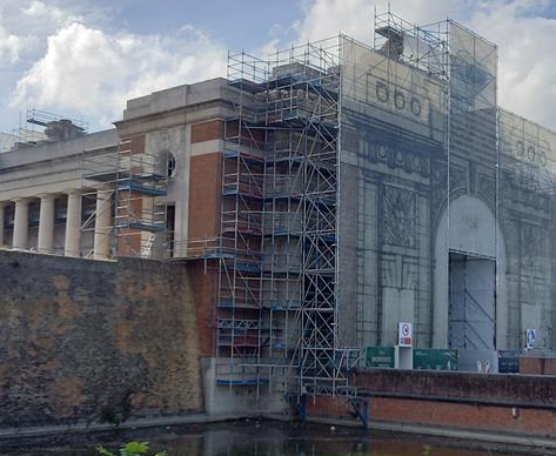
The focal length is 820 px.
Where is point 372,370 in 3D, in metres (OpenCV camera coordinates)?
(2.95, 4.49, 25.66)

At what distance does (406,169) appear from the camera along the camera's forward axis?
2985 centimetres

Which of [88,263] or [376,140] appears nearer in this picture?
[88,263]

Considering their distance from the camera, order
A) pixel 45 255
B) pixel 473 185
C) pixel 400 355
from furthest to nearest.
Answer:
1. pixel 473 185
2. pixel 400 355
3. pixel 45 255

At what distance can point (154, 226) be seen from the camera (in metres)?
28.0

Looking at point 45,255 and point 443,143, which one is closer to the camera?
point 45,255

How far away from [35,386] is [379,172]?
1367 centimetres

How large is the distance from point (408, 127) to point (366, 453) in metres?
14.2

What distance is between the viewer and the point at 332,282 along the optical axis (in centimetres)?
2689

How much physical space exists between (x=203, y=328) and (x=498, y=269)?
567 inches

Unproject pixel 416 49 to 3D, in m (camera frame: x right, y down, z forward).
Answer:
(5.51, -7.08, 32.66)

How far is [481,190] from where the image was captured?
111 feet

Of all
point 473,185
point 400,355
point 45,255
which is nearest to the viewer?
point 45,255

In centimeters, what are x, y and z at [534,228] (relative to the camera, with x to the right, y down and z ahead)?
(1171, 3, 3742)

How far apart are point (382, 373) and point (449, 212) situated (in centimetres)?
894

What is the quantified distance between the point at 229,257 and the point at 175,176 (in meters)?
3.91

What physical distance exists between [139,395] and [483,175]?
17543 mm

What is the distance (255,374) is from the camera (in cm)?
2704

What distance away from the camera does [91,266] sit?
23795 millimetres

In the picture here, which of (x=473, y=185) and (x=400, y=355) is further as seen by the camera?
(x=473, y=185)

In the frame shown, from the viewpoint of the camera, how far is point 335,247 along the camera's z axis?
87.5 feet

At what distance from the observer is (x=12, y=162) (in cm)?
4064

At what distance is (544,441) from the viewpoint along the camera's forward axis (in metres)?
21.2
